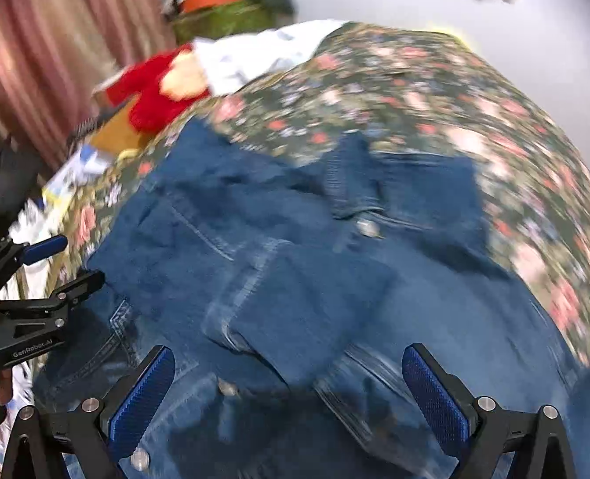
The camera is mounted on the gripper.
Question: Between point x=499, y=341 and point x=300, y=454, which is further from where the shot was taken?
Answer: point x=499, y=341

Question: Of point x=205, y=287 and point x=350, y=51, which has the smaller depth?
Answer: point x=205, y=287

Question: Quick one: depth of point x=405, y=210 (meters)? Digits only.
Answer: 0.261

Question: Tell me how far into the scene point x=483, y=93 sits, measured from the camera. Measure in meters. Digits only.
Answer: 0.423

